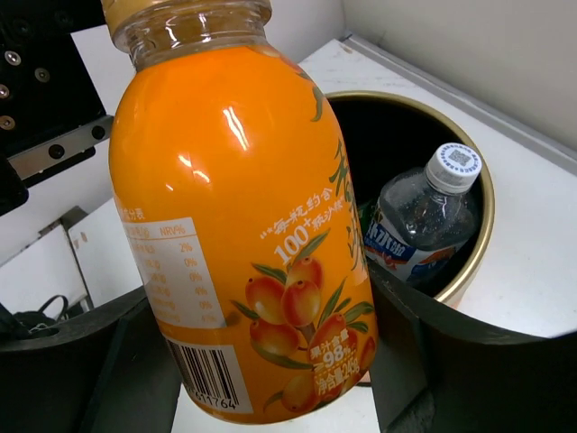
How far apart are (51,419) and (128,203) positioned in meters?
0.045

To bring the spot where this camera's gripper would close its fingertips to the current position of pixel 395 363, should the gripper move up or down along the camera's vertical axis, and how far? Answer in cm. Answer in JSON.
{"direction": "down", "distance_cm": 1.8}

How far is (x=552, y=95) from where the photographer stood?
1.676 ft

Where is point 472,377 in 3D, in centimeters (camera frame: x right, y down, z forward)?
(2.7, 2.3, 5.2)

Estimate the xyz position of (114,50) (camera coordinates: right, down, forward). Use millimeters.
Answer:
(-300, -288, 600)

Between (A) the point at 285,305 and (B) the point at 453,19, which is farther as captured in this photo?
(B) the point at 453,19

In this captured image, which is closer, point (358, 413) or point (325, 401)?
point (325, 401)

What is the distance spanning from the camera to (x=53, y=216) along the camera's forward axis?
71.9cm

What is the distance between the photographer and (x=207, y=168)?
0.250ft

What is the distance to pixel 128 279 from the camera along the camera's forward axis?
1.997ft

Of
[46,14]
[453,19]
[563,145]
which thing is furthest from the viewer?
[453,19]

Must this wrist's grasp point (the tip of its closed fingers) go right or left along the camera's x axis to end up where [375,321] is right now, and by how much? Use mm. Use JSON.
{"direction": "right", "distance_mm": 31}

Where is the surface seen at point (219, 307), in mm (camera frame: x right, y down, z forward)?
(-16, 20, 82)

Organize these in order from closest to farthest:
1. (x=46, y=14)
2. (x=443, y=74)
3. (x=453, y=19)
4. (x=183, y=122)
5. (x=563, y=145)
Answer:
(x=183, y=122) → (x=46, y=14) → (x=563, y=145) → (x=453, y=19) → (x=443, y=74)

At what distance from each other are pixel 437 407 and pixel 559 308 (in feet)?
1.534

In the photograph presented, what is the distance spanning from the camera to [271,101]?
3.17 inches

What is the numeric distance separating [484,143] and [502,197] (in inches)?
3.94

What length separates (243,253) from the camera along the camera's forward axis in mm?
79

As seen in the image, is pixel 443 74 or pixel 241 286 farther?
pixel 443 74

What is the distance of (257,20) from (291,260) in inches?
2.40

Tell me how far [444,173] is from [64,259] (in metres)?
0.690

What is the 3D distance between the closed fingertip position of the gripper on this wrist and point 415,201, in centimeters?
14.9

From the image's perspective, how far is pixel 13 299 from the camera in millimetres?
651

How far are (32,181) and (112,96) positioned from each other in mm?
583

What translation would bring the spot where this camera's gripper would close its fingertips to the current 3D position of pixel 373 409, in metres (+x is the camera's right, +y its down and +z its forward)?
(0.104, 0.208, 0.271)

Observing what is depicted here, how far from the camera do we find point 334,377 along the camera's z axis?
0.089 meters

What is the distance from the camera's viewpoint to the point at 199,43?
0.266 feet
